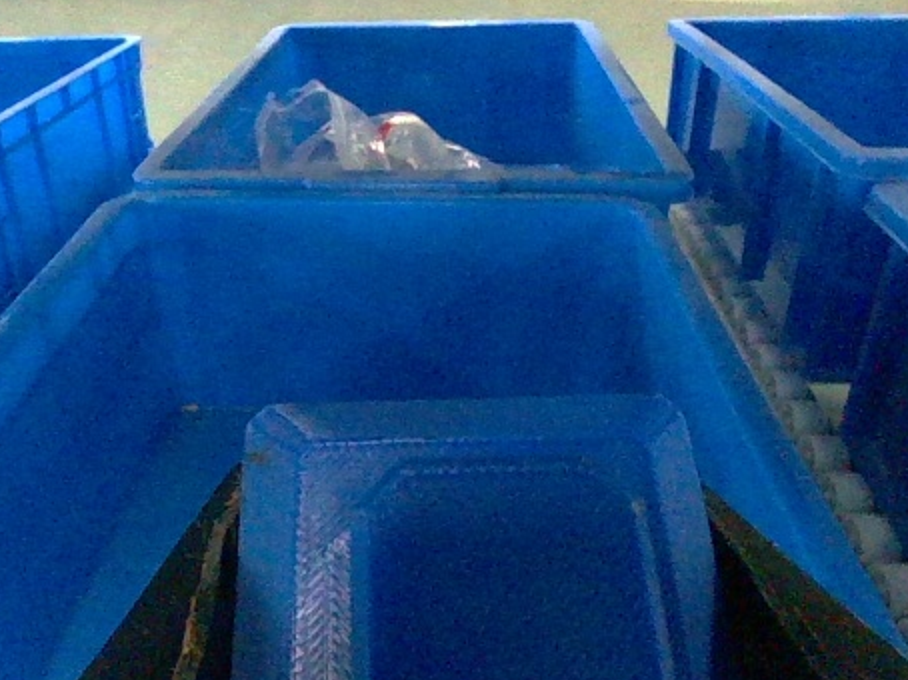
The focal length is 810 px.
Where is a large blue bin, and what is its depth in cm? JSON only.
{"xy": [561, 81], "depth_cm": 89.3}
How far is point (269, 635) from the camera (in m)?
0.07
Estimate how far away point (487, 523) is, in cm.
7.3
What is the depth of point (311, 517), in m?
0.07
